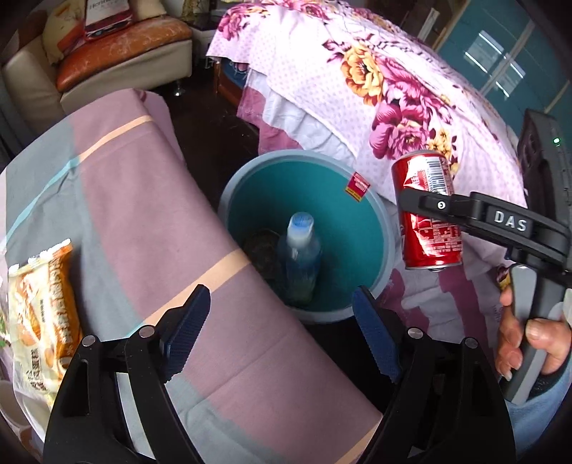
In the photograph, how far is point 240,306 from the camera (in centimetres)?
15.3

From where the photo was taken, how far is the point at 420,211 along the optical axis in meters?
0.139

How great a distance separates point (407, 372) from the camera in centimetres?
5.2

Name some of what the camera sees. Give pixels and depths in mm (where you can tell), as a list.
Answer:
- floral quilt [375, 81]: 270 mm
- worn sofa [118, 46]
- teal bin [361, 228]: 339 mm
- cloth-covered table [150, 200]: 166 mm

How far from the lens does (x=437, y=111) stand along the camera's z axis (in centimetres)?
24.7

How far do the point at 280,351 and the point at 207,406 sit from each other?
0.072 m

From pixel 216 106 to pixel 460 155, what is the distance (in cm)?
107.7

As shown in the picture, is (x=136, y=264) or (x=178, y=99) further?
(x=178, y=99)

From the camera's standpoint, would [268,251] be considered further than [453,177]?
Yes

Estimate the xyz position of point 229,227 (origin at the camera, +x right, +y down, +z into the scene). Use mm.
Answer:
(-58, -6, 246)

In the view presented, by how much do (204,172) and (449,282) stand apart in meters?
0.866

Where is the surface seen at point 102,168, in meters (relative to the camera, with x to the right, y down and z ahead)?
(-0.184, -0.067, 0.165)

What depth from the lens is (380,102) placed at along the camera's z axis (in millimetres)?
273

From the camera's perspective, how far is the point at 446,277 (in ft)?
1.037

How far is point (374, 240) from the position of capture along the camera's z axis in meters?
0.307

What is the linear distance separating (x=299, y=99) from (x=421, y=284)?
0.454m

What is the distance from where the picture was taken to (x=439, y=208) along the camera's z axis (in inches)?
4.83

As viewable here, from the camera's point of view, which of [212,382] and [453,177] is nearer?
[212,382]
